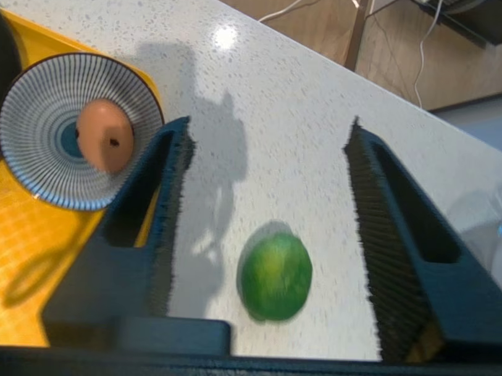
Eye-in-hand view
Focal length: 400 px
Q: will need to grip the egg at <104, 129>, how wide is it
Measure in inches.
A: 1.6 in.
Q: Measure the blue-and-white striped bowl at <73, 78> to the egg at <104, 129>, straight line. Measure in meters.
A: 0.043 m.
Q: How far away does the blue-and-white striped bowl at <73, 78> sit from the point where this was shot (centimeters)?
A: 28.8 cm.
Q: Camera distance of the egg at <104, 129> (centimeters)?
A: 29.2 cm.
